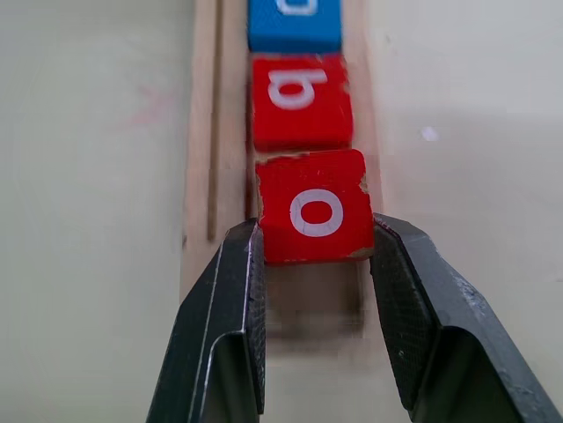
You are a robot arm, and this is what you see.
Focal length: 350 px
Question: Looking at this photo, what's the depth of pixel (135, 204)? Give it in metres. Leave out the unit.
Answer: 0.111

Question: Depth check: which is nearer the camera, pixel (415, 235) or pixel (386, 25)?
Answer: pixel (415, 235)

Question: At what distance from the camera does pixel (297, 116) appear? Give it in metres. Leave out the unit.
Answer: 0.105

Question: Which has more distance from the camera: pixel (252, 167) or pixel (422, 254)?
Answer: pixel (252, 167)

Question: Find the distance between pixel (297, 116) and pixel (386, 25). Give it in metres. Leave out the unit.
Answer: 0.063

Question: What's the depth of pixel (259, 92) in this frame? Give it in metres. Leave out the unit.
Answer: 0.107

